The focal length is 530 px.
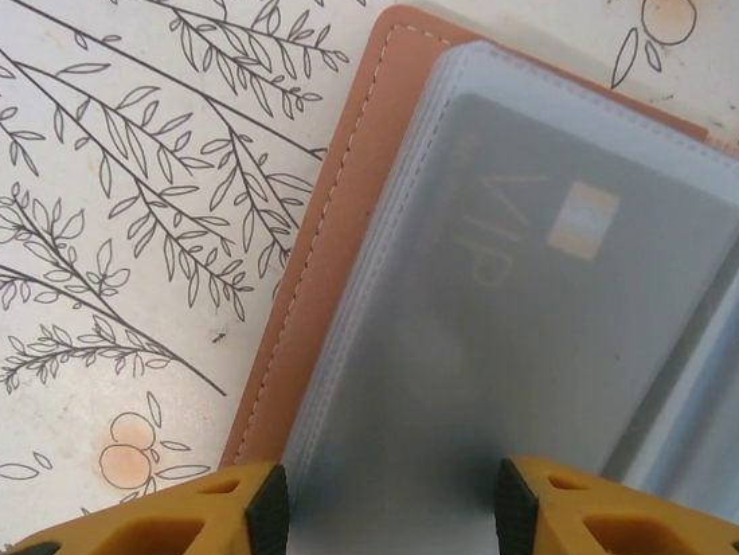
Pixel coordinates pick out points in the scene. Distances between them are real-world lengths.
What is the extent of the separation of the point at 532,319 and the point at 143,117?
77mm

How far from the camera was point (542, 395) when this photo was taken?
95 mm

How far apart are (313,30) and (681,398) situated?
95 millimetres

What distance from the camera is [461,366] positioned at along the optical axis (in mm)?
94

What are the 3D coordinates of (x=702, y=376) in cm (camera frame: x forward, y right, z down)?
(9.7, 6.3, 1.9)

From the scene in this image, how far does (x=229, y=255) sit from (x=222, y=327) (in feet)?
0.044

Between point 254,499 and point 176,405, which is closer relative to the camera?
point 254,499

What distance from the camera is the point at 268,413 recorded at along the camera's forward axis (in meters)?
0.101

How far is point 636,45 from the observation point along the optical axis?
3.53 inches

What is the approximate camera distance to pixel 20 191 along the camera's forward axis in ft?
0.321

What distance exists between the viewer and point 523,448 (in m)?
0.096

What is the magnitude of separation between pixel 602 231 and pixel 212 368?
75 millimetres

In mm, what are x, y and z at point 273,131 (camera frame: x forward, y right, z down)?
(94, -17, -26)

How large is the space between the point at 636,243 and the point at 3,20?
0.116m

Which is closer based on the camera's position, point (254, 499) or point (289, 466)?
point (254, 499)

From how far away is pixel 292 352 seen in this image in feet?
0.323

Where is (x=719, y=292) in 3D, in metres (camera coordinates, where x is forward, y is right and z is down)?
(0.093, 0.063, 0.003)

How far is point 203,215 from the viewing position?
9.7cm

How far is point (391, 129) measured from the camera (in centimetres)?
9.2

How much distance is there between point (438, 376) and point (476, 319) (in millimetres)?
12
